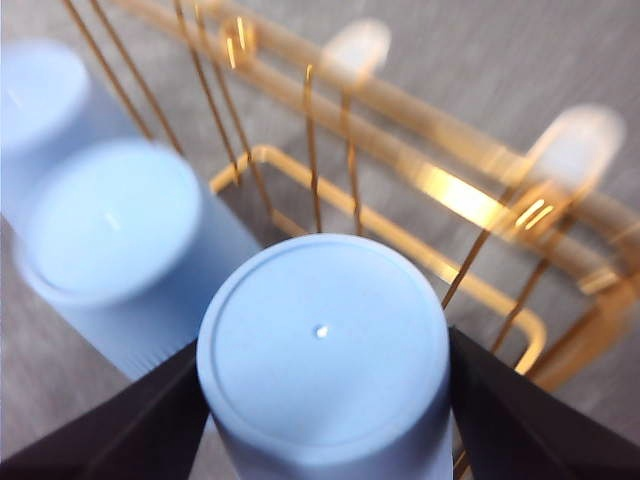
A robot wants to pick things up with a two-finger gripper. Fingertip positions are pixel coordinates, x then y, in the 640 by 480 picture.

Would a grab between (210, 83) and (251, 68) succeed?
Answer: No

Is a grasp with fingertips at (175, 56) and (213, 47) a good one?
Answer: Yes

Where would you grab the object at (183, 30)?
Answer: [[176, 57], [215, 44]]

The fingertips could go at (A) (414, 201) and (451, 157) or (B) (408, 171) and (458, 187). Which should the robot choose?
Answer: A

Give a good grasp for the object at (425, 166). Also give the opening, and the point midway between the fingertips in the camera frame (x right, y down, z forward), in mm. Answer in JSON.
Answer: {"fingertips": [[416, 196], [448, 162]], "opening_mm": 34, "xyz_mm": [69, -39, 297]}

